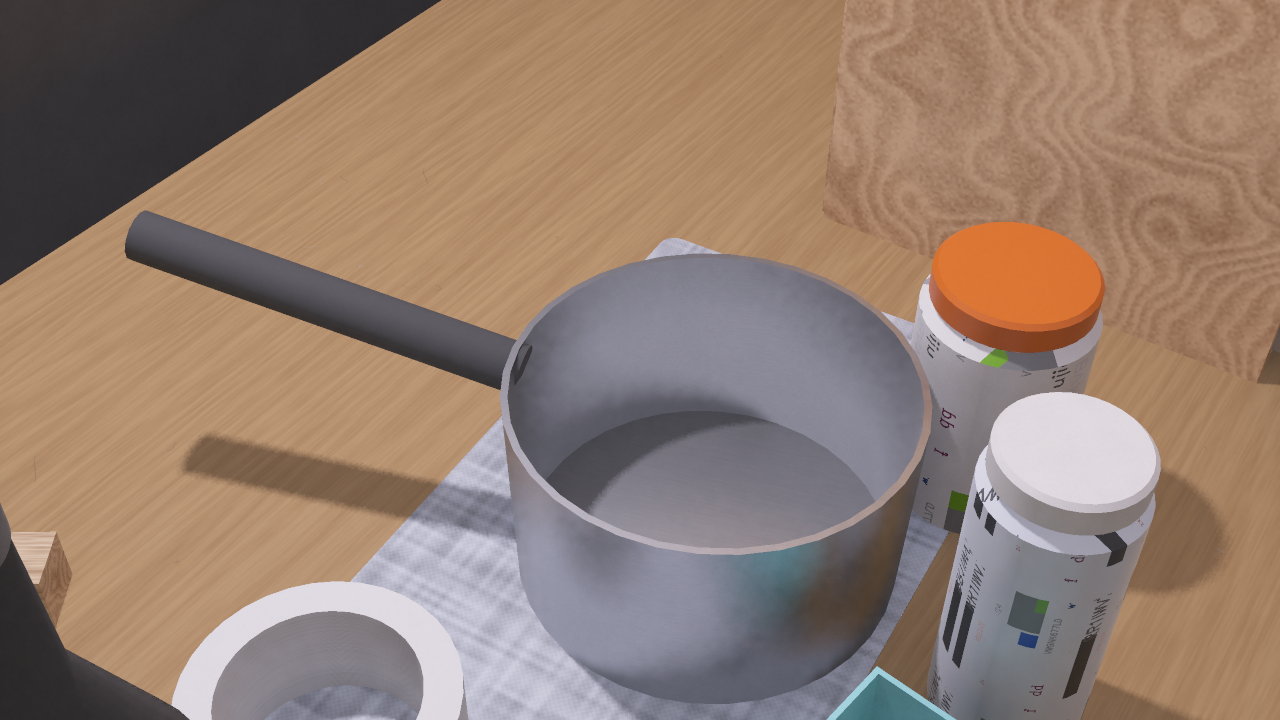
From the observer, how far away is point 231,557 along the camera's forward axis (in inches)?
26.12

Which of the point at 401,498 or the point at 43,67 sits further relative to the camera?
the point at 43,67

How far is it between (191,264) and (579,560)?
0.20 meters

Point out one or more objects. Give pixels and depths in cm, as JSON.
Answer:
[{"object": "pot", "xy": [666, 452], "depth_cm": 70.5}]

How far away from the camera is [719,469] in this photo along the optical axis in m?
0.70

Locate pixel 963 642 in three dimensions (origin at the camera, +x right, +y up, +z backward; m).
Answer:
(0.118, -0.103, -0.560)

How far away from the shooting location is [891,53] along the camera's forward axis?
0.76 metres

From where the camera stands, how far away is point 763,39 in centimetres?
97.9

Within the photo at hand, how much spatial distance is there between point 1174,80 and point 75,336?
0.54m

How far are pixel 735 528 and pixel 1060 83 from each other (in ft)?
0.85

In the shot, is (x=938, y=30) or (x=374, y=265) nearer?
(x=938, y=30)

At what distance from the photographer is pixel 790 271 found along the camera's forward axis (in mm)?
660

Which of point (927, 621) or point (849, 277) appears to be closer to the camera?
point (927, 621)

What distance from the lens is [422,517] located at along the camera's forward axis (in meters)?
0.68

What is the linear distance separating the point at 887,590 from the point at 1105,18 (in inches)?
10.79

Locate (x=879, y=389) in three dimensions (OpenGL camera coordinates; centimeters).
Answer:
(10.2, -1.3, -65.4)

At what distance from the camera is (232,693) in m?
0.57

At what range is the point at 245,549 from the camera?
0.67 m
